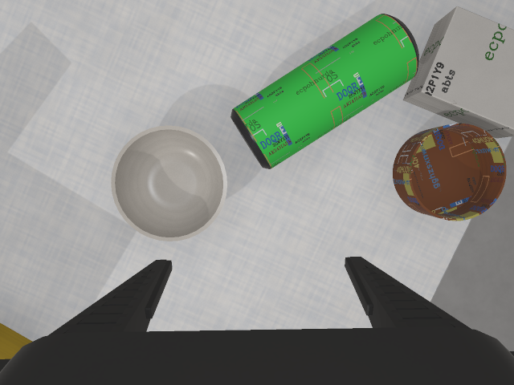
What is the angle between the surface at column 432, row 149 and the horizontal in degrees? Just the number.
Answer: 0
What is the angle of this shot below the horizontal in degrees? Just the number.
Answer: 86
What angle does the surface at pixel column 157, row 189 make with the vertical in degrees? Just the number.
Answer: 90
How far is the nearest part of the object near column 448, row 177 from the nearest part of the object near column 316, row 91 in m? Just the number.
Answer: 0.04
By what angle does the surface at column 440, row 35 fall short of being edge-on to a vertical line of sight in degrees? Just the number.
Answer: 0
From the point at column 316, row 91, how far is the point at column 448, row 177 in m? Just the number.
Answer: 0.14
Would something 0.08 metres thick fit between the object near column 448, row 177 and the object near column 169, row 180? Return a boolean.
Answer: true
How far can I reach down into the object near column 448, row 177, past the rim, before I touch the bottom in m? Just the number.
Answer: 0.03
